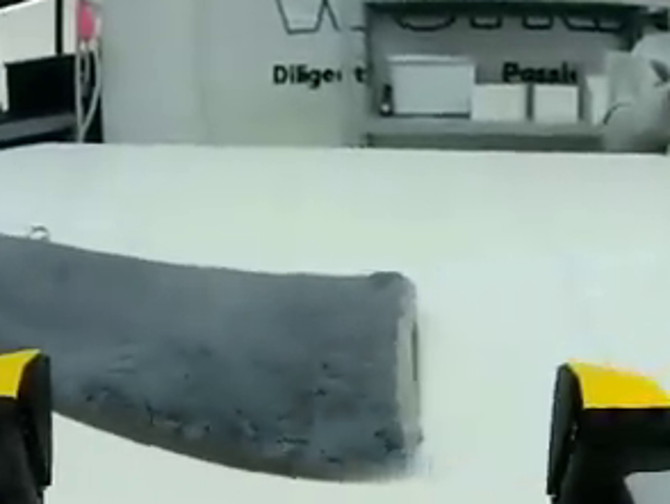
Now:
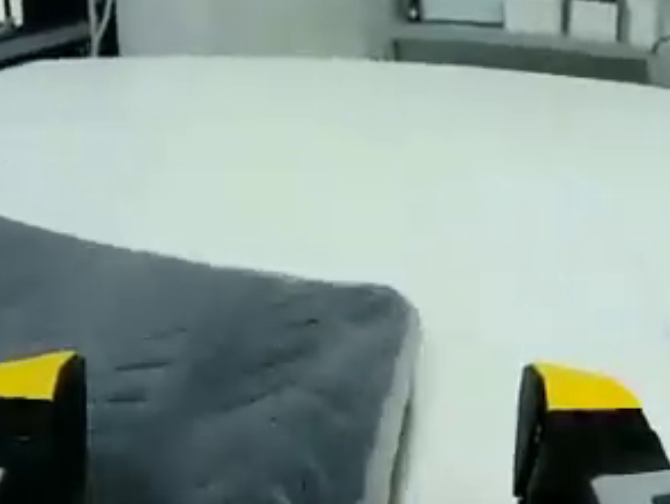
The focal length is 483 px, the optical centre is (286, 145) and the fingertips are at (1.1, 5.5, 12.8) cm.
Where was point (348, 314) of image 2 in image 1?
[363, 304]
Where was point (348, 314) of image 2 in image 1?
[363, 304]
